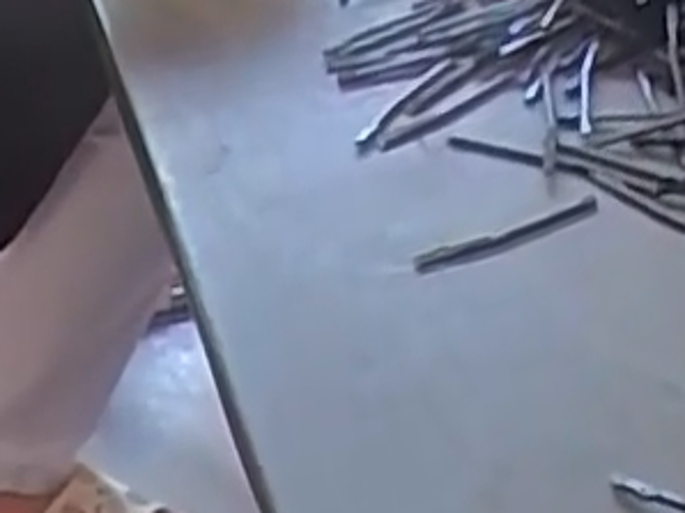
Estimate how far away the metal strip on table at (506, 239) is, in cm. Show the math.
Edges: (413, 268), (597, 205)
True span ≈ 8.5 cm
Span in the image = √((597 - 413)² + (268 - 205)²) = 194 px
Focal length ≈ 1400 px
Distance = focal length × true span / span in the image = 1400 × 8.5 / 194 = 61.3 cm
